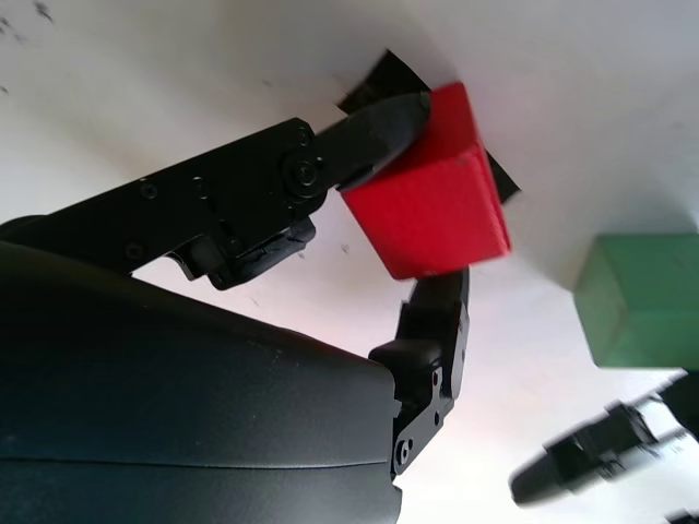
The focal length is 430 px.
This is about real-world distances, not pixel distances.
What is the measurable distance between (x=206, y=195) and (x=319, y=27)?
0.097 metres

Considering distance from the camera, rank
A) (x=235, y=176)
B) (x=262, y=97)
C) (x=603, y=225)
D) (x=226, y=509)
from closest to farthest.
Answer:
(x=226, y=509) < (x=235, y=176) < (x=262, y=97) < (x=603, y=225)

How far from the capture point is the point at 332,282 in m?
0.245

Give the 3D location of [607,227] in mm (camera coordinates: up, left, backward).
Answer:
(17, -117, -200)

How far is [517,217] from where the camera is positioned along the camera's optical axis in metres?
0.200

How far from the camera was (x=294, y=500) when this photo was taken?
0.231 feet

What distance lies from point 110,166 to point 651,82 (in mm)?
227

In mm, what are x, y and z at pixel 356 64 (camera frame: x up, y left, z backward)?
(73, 1, -157)

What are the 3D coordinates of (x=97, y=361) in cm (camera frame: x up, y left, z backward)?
(-1.1, 3.0, -4.9)

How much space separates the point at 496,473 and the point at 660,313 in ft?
1.023

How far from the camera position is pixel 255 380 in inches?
2.55

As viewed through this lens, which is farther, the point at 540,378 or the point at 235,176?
the point at 540,378

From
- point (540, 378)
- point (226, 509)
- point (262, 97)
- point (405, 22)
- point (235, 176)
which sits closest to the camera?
point (226, 509)

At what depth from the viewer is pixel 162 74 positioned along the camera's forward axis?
0.545ft

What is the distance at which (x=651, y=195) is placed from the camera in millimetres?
186

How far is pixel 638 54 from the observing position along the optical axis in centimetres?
14.7

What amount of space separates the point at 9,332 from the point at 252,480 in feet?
0.125

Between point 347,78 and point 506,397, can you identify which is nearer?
point 347,78

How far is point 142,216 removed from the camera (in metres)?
0.076

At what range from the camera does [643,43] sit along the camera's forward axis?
144mm

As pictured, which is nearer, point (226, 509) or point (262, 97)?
point (226, 509)

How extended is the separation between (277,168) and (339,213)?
0.118 m

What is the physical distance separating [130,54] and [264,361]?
0.152m
